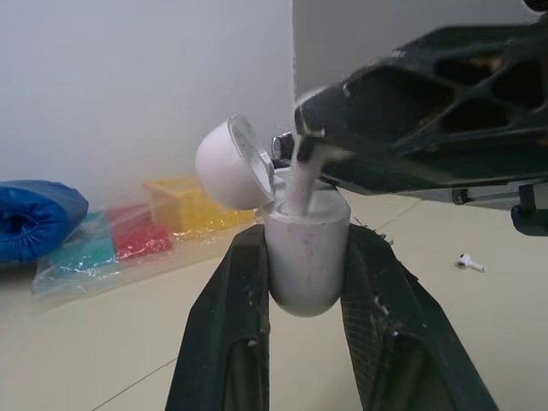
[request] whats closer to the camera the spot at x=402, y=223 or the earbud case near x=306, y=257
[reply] the earbud case near x=306, y=257
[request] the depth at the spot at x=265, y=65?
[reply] about 85.2 cm
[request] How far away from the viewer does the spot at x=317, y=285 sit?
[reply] about 7.7 cm
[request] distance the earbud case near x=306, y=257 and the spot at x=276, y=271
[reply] about 0.8 cm
